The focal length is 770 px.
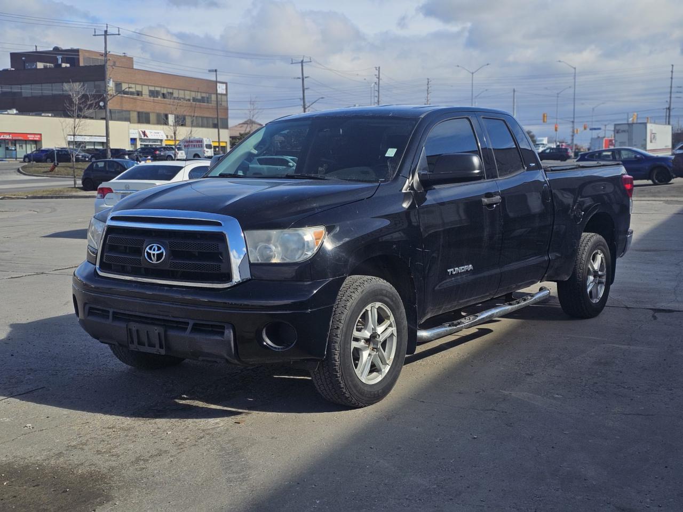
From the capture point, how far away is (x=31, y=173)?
5653 centimetres

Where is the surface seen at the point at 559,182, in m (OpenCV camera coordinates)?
(1.93, -0.65, 6.80)

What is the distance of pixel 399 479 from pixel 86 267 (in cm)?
256

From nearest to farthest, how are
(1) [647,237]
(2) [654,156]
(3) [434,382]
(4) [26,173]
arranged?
(3) [434,382]
(1) [647,237]
(2) [654,156]
(4) [26,173]

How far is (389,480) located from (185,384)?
2.15 metres

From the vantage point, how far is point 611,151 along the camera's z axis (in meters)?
33.7

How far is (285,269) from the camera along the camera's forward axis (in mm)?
4348

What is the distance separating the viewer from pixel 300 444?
4.25 metres

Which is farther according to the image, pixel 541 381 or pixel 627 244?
pixel 627 244

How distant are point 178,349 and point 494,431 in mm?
1892

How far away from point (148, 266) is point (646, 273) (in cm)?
783

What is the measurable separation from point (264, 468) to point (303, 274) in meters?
1.08

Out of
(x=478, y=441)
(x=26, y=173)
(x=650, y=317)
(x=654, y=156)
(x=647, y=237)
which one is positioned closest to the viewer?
(x=478, y=441)

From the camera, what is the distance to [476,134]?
6082 mm

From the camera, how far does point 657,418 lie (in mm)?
4652

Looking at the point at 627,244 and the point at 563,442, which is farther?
the point at 627,244

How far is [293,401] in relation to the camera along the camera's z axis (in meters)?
5.03

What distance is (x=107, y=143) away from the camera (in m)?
60.1

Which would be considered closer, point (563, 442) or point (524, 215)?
point (563, 442)

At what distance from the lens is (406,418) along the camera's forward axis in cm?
466

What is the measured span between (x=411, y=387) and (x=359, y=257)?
1.17 metres

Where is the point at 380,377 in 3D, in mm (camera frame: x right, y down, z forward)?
(247, 777, 4891)

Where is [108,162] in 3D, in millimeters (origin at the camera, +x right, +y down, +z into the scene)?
(-10596, -4226, 34812)
